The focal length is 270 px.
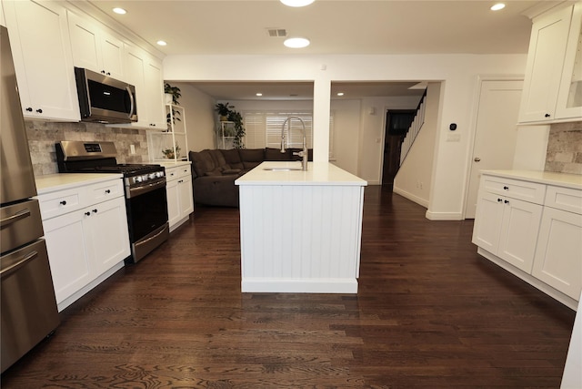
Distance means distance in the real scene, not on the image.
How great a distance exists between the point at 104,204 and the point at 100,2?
1.81m

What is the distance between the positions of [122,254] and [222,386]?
1709 mm

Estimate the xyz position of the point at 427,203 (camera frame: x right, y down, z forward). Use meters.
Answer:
(2.48, 0.16, 4.85)

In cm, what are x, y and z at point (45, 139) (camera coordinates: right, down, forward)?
(-210, -47, 229)

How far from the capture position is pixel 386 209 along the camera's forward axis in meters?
4.77

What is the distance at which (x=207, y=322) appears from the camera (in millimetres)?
1779

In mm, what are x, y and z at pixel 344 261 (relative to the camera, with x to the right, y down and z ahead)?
(416, 526, 2088)

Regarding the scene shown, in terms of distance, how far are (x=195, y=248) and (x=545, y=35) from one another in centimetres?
407

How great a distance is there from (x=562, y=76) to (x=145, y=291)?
398 centimetres

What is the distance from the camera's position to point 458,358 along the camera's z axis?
1490 mm

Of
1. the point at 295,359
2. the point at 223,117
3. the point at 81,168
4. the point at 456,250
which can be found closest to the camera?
the point at 295,359

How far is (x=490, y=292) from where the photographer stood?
2152 millimetres

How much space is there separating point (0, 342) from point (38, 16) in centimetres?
217

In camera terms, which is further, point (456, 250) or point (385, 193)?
point (385, 193)

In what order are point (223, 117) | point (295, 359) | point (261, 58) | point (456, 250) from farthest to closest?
1. point (223, 117)
2. point (261, 58)
3. point (456, 250)
4. point (295, 359)

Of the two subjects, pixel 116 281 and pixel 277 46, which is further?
pixel 277 46

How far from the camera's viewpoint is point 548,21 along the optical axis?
2.45 metres

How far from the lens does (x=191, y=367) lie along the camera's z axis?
1423 mm

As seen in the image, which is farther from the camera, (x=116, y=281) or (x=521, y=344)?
(x=116, y=281)

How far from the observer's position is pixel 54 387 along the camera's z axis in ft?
4.26

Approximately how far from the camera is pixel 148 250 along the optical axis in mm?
2803

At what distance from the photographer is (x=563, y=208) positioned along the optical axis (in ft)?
6.32

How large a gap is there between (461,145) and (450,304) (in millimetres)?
2808
